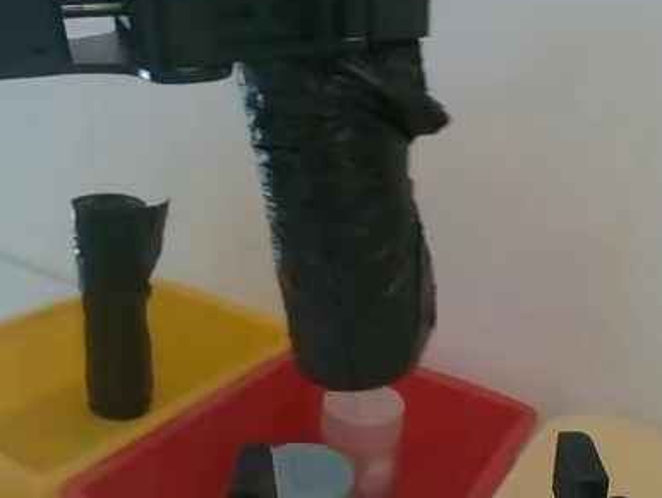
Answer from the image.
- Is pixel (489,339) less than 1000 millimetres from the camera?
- yes
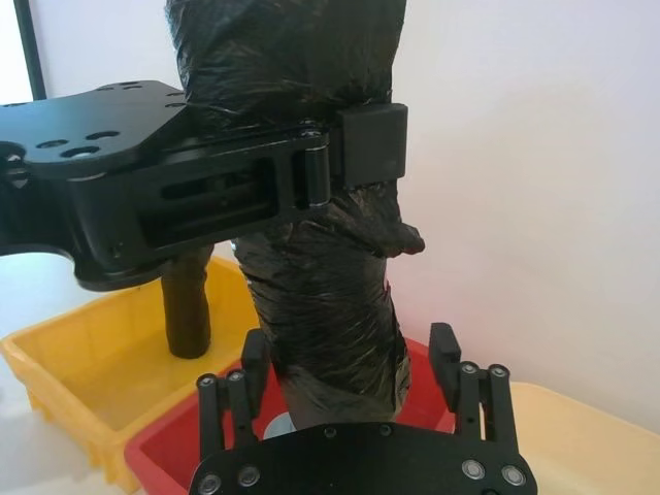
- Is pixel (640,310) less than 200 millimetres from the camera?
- no
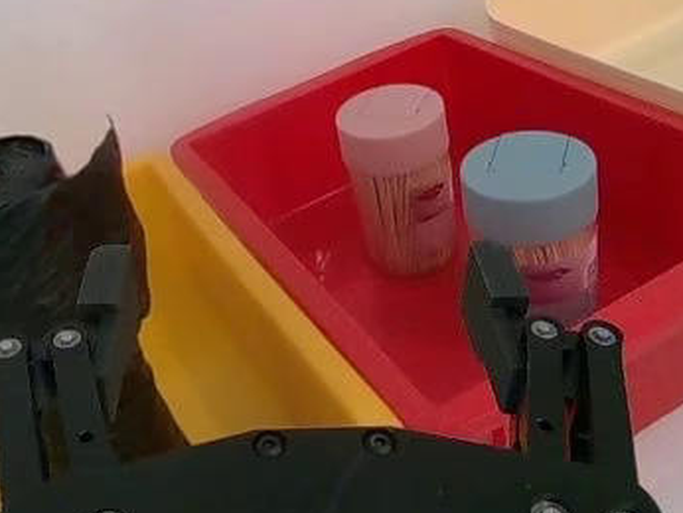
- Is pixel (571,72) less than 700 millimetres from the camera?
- yes
